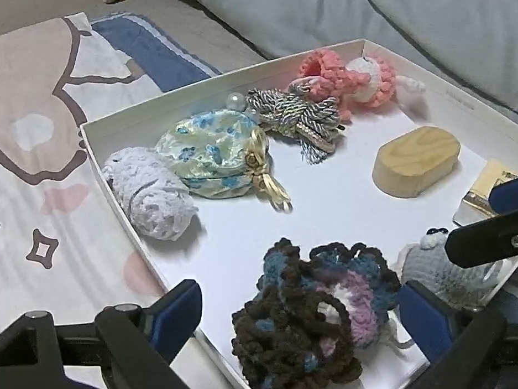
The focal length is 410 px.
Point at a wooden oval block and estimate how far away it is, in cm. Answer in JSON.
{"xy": [414, 161], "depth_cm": 31.7}
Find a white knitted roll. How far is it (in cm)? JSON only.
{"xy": [150, 193], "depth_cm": 23.9}
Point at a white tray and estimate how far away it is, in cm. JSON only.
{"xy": [492, 118], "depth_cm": 35.3}
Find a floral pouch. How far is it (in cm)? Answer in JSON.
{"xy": [214, 155], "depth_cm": 29.2}
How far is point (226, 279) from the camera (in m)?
0.250
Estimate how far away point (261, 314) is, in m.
0.186
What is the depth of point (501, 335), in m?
0.085
